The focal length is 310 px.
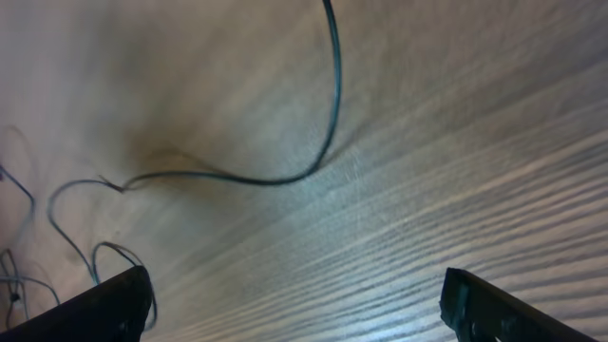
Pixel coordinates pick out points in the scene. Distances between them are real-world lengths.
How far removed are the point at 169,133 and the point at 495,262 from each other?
257 millimetres

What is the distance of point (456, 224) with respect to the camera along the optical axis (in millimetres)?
161

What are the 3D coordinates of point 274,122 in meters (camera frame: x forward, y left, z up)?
(0.209, 0.018, 0.033)

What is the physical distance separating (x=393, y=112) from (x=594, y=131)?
0.083 metres

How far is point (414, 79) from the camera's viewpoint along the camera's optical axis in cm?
15.7

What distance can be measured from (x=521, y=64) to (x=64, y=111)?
452mm

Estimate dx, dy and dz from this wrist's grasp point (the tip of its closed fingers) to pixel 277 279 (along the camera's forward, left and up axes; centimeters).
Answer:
(14.3, 1.8, -5.0)

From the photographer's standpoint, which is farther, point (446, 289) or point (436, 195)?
point (436, 195)

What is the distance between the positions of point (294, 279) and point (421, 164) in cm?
12.7

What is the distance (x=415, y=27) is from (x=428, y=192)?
0.085 m

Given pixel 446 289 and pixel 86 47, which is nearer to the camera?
pixel 446 289

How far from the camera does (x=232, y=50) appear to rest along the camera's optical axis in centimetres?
21.5

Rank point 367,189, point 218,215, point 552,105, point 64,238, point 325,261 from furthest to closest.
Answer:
point 64,238
point 218,215
point 325,261
point 367,189
point 552,105

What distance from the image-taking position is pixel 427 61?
0.152m

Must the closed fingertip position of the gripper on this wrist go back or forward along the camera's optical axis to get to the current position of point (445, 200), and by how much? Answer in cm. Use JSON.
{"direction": "forward", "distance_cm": 6.7}

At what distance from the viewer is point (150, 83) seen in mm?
271

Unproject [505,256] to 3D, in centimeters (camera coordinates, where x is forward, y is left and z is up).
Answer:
(15.2, -10.2, -4.3)

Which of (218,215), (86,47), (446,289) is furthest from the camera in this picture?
(86,47)

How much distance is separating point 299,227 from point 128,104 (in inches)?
8.30

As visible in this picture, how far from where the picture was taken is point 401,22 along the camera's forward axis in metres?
0.154

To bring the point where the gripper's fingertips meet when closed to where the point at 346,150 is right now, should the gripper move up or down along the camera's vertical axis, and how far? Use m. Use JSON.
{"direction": "up", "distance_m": 0.047}

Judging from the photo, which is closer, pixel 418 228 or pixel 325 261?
pixel 418 228

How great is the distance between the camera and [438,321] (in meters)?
0.177

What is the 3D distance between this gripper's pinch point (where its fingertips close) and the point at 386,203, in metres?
0.099

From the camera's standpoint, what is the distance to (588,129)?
0.413ft

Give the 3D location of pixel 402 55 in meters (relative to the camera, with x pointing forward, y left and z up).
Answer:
(0.157, -0.052, 0.059)

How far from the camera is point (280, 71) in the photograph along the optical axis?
0.198 meters
